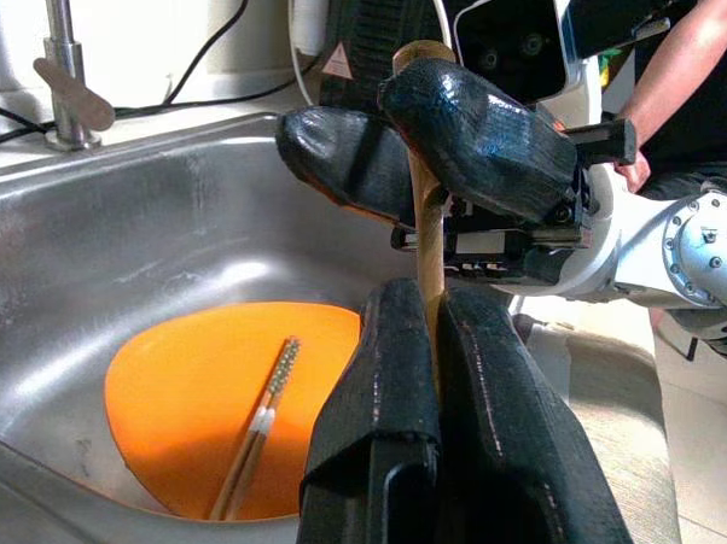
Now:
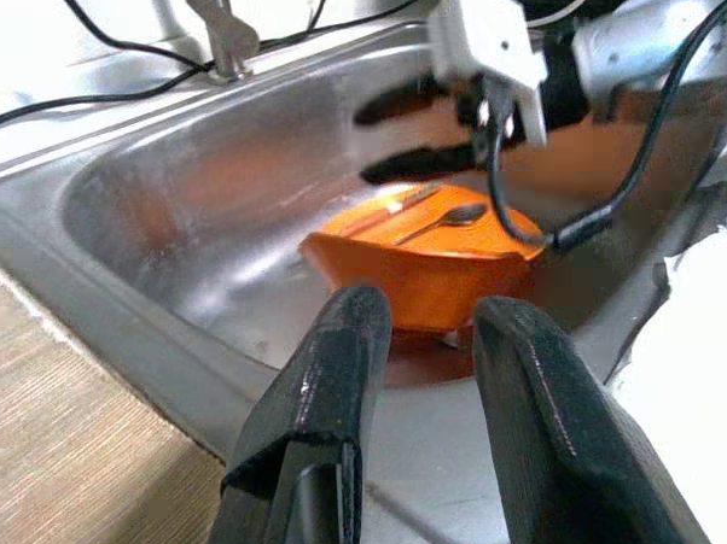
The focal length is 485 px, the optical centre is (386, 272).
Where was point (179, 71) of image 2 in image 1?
[8, 128]
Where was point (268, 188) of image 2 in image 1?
[105, 264]
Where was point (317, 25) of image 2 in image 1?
[174, 101]
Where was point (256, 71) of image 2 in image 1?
[105, 142]
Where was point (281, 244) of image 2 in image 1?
[114, 324]
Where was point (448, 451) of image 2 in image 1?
out of view
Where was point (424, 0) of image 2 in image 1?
[284, 94]
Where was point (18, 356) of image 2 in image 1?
out of view
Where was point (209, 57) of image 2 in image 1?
[48, 117]
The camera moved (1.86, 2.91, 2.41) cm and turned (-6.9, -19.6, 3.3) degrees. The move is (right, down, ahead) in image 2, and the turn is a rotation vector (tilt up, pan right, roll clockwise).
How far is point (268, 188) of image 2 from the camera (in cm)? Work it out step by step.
In image 1: (105, 264)
Lens distortion: small
Without the rotation = (105, 264) rotated by (6.9, 19.6, -3.3) degrees = (294, 219)
Parallax in y = 219 - 188 = 31 px
Pixels from centre = 219 - 272 = -53 px
Depth = (focal length · move down - pixels from centre · move ahead) / parallax = (485 · 2.91 - (-53) · 2.41) / 31 = (1411.35 - (-127.73)) / 31 = 1539.08 / 31 = 49.6 cm
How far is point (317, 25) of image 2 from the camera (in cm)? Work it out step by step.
In image 1: (174, 101)
Lens distortion: small
Without the rotation = (174, 101) rotated by (6.9, 19.6, -3.3) degrees = (336, 58)
Parallax in y = 58 - 25 = 33 px
Pixels from centre = 58 - 272 = -214 px
Depth = (focal length · move down - pixels from centre · move ahead) / parallax = (485 · 2.91 - (-214) · 2.41) / 33 = (1411.35 - (-515.74)) / 33 = 1927.09 / 33 = 58.4 cm
